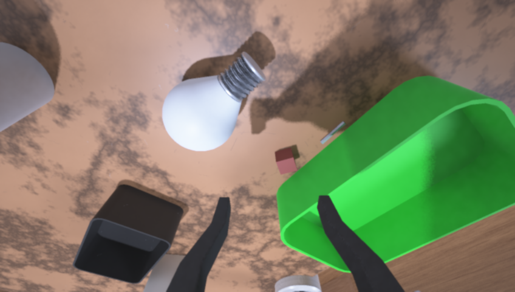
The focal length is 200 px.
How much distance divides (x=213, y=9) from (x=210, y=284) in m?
0.46

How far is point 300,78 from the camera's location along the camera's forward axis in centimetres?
18.1

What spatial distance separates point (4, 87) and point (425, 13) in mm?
313

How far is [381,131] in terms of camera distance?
6.77 inches

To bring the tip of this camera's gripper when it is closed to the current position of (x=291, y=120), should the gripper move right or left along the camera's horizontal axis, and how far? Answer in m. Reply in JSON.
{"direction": "right", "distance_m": 0.022}

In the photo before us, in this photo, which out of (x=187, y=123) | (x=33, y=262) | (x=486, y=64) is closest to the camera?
(x=187, y=123)

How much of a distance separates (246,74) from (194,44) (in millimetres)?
60

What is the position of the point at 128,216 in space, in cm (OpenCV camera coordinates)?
(-14.5, 7.9, 22.8)

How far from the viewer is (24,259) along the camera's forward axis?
1.156 feet

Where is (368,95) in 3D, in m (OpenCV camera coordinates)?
(0.104, -0.047, 0.189)

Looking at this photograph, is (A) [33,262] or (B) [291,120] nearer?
(B) [291,120]

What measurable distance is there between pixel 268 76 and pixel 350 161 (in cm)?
10.5

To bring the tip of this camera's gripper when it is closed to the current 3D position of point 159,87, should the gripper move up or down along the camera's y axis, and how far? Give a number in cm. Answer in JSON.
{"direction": "up", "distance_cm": 9.6}

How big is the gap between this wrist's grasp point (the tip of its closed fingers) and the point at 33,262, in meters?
0.48

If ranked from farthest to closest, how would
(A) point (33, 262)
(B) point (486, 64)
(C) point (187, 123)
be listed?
(A) point (33, 262)
(B) point (486, 64)
(C) point (187, 123)

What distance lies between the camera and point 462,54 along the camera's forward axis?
0.17 m

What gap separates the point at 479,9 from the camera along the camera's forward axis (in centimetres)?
15.2

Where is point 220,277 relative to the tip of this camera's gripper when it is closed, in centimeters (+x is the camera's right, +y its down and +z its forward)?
(-8.4, 21.3, 24.0)

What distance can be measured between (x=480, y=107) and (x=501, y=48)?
0.06m

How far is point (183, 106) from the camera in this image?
5.50 inches

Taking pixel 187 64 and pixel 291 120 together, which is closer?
pixel 187 64

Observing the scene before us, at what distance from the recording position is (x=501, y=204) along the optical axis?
0.20 m

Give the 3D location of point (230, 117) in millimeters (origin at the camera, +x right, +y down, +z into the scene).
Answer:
(-20, -21, 153)

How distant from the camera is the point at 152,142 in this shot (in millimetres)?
218

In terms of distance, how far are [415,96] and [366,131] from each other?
44 mm

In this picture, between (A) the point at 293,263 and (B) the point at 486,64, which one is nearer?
(B) the point at 486,64

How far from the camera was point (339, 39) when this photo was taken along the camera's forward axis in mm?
164
